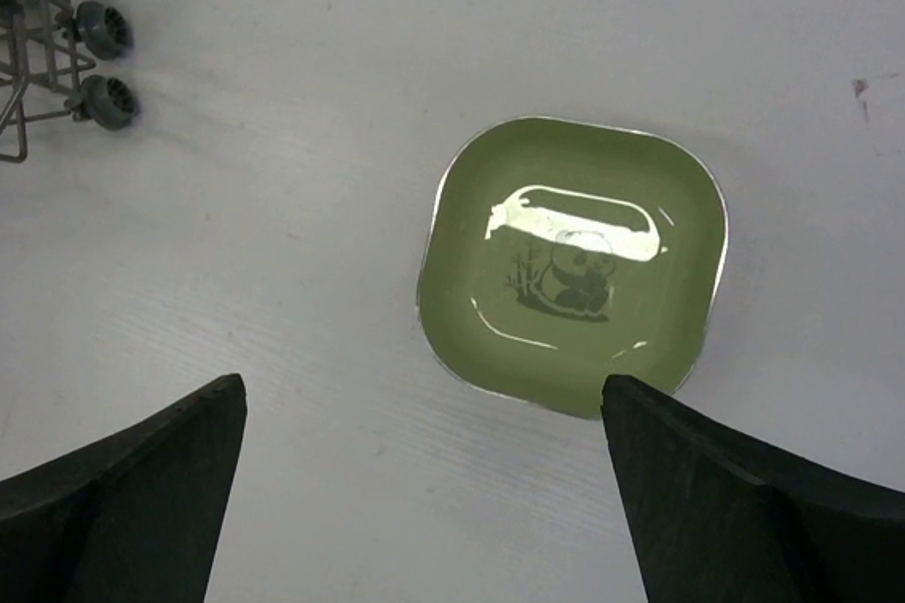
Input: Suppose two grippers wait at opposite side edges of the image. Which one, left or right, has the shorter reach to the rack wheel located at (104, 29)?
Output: left
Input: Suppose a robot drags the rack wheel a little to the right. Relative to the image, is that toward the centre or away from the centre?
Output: toward the centre
